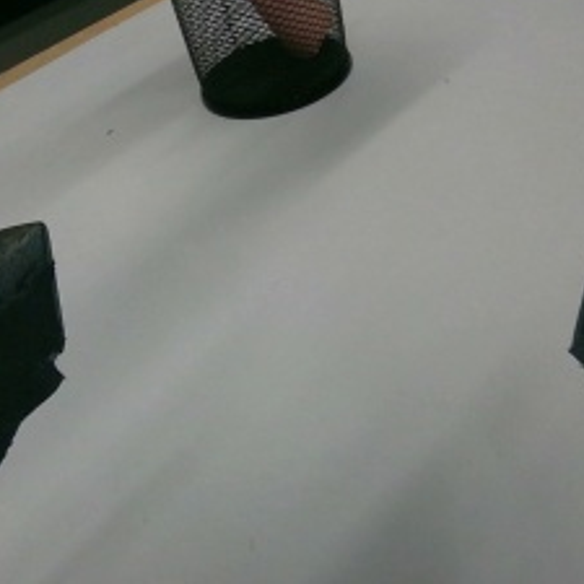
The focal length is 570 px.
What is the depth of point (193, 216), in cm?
23.7
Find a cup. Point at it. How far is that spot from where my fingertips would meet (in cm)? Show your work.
Where the fingertips would meet: at (327, 282), depth: about 11.2 cm
Cup: at (258, 29), depth: about 25.9 cm
Forward = object depth - fingertip depth = 25.9 - 11.2 = 14.7 cm
Right of the fingertips: about -1.9 cm
Down from the fingertips: about -11.4 cm
Straight-line distance = sqrt(forward^2 + right^2 + down^2) = sqrt(14.7^2 + (-1.9)^2 + (-11.4)^2) = 18.7 cm
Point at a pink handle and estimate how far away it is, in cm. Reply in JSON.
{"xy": [292, 1], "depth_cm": 25.0}
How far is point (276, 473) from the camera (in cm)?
14.7
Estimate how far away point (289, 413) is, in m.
0.159
